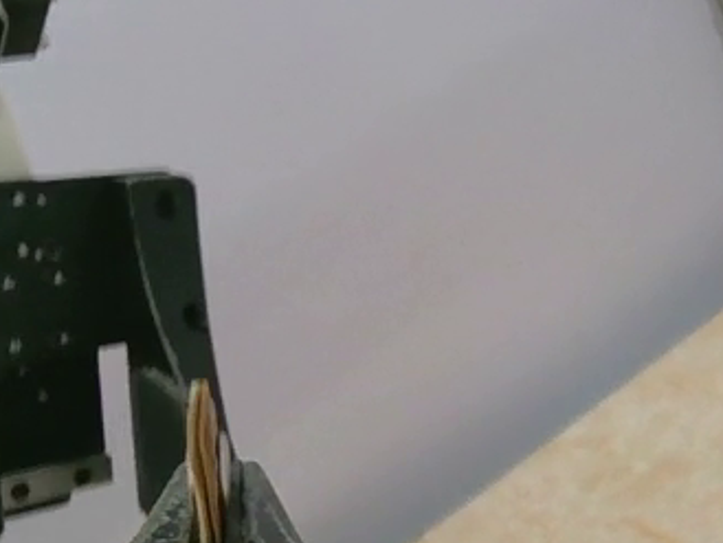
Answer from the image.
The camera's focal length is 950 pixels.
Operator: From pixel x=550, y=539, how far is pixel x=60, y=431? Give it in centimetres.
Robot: 49.6 cm
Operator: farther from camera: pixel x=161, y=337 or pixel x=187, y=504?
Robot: Pixel x=161, y=337
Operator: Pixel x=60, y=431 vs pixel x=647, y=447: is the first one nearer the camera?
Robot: Yes
